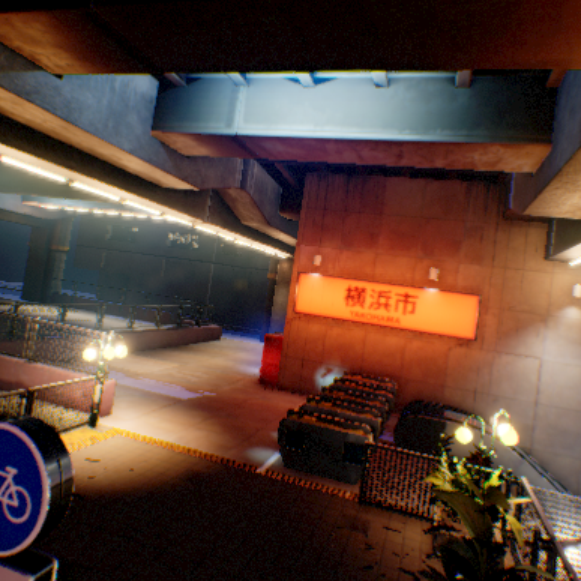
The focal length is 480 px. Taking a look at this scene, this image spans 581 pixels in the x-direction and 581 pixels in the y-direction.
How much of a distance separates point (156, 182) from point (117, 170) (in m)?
1.75

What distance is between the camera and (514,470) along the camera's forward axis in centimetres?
1293

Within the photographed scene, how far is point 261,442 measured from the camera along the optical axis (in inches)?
492

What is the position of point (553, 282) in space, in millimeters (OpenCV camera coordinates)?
(8996, -312, 16764)

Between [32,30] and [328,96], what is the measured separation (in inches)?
250

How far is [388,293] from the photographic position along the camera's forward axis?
18135mm

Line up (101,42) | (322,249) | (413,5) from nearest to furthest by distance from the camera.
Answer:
(413,5), (101,42), (322,249)

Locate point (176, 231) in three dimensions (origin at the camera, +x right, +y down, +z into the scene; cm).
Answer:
(-1178, -614, 4878)

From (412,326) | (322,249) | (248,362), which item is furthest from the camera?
(248,362)

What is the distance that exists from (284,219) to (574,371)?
46.2 ft

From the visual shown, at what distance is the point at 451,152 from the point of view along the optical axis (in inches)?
440

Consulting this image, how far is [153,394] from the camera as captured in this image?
616 inches

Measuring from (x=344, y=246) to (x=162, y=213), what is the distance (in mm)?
7106

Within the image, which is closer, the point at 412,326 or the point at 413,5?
the point at 413,5

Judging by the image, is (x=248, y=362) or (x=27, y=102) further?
(x=248, y=362)

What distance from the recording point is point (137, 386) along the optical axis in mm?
16296

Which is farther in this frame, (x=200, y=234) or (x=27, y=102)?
(x=200, y=234)

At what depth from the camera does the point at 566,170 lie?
8792 mm

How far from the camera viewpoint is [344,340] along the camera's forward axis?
18.7m

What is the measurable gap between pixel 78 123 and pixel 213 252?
37.5m

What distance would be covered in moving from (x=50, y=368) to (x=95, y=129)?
6561 mm

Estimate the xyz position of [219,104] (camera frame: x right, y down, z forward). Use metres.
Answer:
(-1.84, -4.84, 12.14)

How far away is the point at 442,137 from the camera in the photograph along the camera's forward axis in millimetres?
10561
